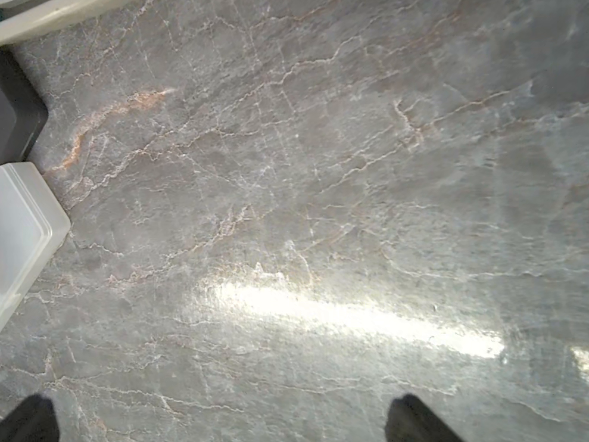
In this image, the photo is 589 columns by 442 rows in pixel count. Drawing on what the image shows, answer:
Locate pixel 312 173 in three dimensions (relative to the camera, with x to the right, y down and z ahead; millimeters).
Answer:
(8, -24, 215)

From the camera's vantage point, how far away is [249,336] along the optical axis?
0.831 feet

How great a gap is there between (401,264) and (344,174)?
49 millimetres

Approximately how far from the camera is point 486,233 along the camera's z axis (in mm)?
197

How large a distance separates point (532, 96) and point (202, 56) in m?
0.156

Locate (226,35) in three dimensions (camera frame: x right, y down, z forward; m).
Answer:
(-0.037, -0.095, 0.212)

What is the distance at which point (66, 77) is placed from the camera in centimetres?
25.6

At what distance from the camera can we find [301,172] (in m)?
0.217

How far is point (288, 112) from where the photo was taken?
21.1cm

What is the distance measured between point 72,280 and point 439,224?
0.268m

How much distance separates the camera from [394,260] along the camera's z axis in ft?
0.698

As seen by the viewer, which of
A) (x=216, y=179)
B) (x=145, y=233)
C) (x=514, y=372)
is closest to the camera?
(x=514, y=372)

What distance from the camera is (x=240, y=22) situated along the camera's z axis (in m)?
0.208

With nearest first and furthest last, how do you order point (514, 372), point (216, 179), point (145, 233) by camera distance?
point (514, 372)
point (216, 179)
point (145, 233)

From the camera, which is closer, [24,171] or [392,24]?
[392,24]

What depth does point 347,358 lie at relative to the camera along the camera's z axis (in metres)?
0.234

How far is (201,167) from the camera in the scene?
23.6cm

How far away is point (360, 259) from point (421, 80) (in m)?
0.085

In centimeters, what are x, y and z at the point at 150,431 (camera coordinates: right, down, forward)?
(-11.4, 15.4, 30.7)

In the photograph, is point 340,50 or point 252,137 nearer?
point 340,50

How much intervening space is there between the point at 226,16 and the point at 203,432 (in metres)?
0.257

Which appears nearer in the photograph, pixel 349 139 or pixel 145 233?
pixel 349 139

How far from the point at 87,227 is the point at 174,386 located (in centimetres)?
12.8
